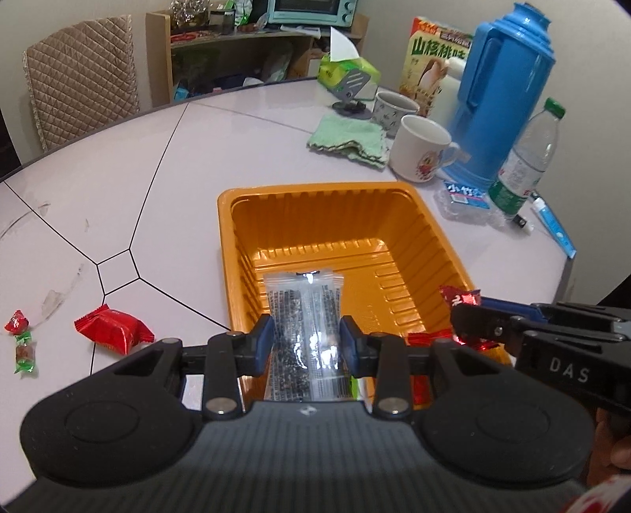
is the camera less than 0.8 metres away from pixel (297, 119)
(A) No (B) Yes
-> B
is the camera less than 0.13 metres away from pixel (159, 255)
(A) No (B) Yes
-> A
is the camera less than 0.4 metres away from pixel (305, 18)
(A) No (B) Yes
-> A
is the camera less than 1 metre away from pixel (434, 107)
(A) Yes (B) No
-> A
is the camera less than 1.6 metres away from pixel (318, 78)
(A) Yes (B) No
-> A
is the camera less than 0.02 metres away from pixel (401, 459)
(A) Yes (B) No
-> B
